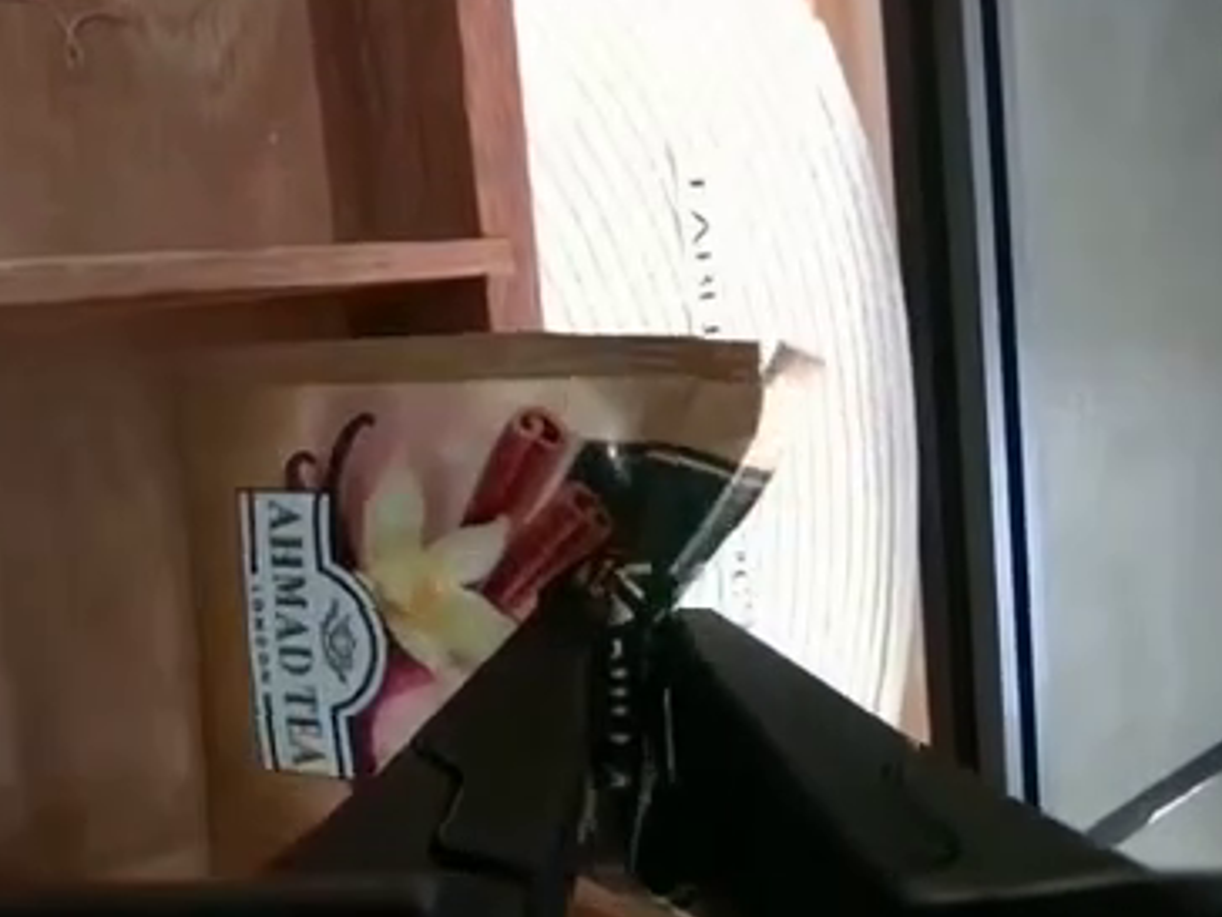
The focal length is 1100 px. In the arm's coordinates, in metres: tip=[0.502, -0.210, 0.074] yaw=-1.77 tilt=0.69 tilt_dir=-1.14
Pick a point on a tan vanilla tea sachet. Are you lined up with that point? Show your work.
Tan vanilla tea sachet: pixel (448, 582)
Where the gripper would land if it went straight down: (340, 593)
Error right in the image: about -0.015 m, after correcting for the viewing angle (in raw pixels, the point is right of the landing spot)
Error up in the image: about 0.006 m
Image right, in the arm's axes = (cos(yaw), sin(yaw)) = (cos(-1.77), sin(-1.77)) = (-0.198, -0.980)
Image up, in the arm's axes = (-sin(yaw), cos(yaw)) = (0.980, -0.198)
Move = error right * image right + error up * image up = -0.015 * (-0.198, -0.980) + 0.006 * (0.980, -0.198) = (0.009, 0.014) m
New position = tip + move = (0.502, -0.210) + (0.009, 0.014) = (0.511, -0.196) m
Length of the move = sqrt(0.009^2 + 0.014^2) = 0.017 m
Lined up (within 0.02 m)? 0.017 < 0.02, so yes
